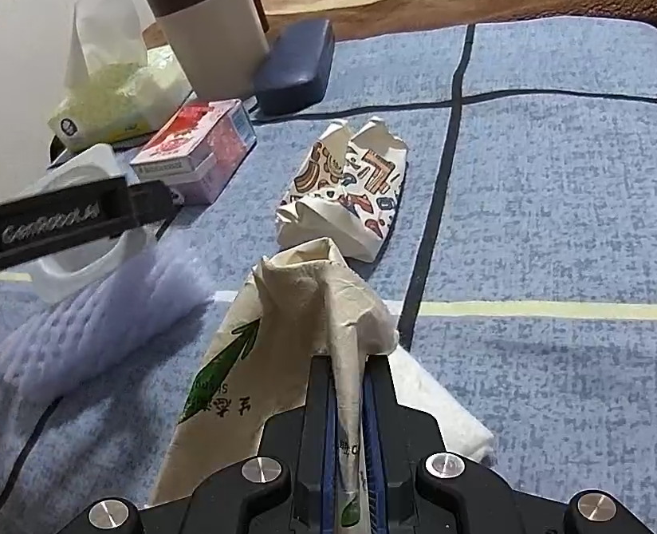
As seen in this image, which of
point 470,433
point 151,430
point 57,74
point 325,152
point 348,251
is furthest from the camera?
point 57,74

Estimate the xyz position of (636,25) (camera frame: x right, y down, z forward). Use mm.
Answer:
(240, -186, 294)

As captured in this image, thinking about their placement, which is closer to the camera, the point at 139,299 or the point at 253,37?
the point at 139,299

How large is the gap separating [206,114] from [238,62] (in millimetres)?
94

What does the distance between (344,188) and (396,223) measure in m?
0.031

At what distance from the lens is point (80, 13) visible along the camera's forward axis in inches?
13.90

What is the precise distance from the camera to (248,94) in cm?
39.2

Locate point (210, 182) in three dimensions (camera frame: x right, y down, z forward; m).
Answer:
(-0.070, -0.050, 0.283)

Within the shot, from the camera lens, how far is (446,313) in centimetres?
17.8

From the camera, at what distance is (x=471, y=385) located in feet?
0.506

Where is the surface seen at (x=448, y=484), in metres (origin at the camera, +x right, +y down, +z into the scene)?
(0.019, 0.035, 0.073)

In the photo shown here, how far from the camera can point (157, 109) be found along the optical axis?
1.322 feet

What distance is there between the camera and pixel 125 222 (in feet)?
0.499

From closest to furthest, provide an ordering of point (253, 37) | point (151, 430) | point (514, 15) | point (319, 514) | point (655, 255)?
point (319, 514)
point (655, 255)
point (151, 430)
point (253, 37)
point (514, 15)

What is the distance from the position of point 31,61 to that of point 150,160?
132.1cm

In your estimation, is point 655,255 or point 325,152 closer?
point 655,255

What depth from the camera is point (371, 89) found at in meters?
0.322

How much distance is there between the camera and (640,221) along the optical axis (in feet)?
0.573

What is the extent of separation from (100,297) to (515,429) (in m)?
0.167

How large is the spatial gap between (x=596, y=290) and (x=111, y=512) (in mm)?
165

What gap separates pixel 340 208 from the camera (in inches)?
7.76

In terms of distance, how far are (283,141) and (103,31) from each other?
0.732 ft
